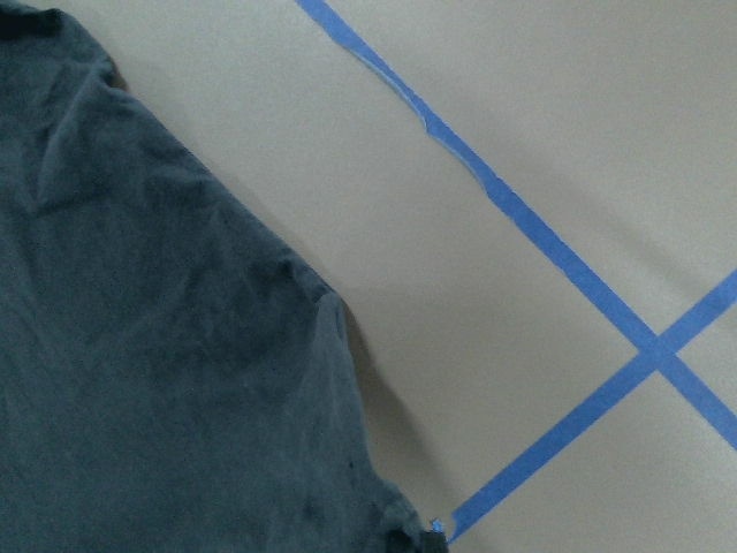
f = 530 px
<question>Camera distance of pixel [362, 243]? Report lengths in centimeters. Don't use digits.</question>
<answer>twenty-six centimetres</answer>
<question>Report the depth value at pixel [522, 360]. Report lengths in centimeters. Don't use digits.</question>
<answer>twenty-four centimetres</answer>
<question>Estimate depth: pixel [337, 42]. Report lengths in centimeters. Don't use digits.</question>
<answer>twenty-six centimetres</answer>
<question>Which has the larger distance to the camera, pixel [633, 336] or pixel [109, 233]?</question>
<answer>pixel [109, 233]</answer>
